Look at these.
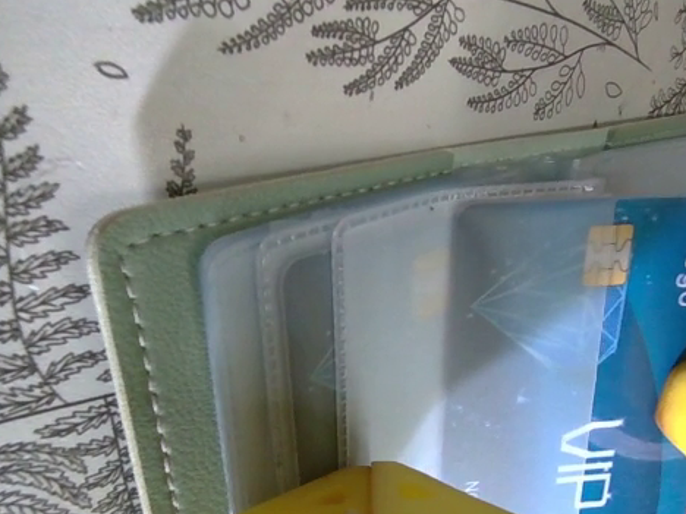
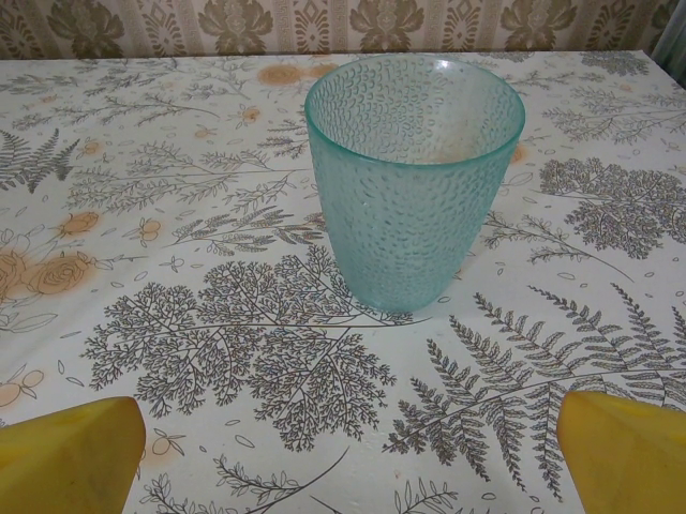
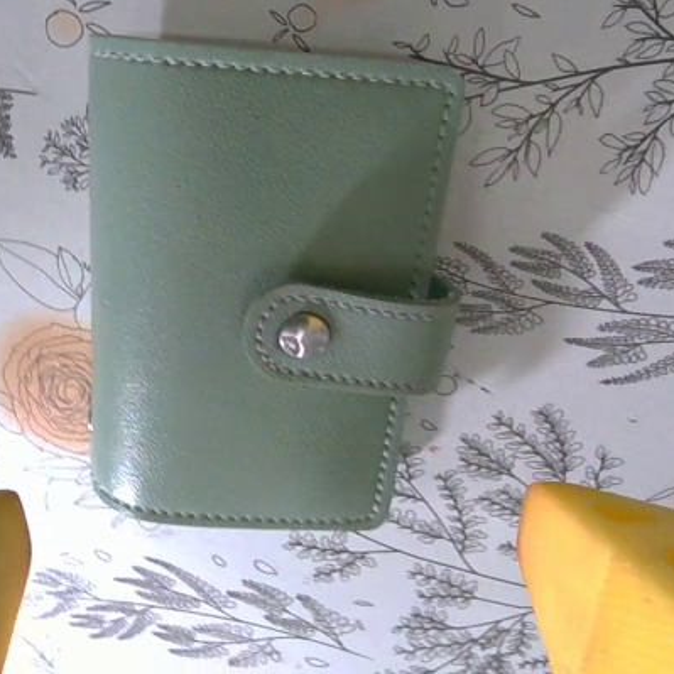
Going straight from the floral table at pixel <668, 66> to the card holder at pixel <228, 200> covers 91 mm.
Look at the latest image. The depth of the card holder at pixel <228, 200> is 128 mm.
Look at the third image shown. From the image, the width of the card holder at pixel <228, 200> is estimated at 76 mm.
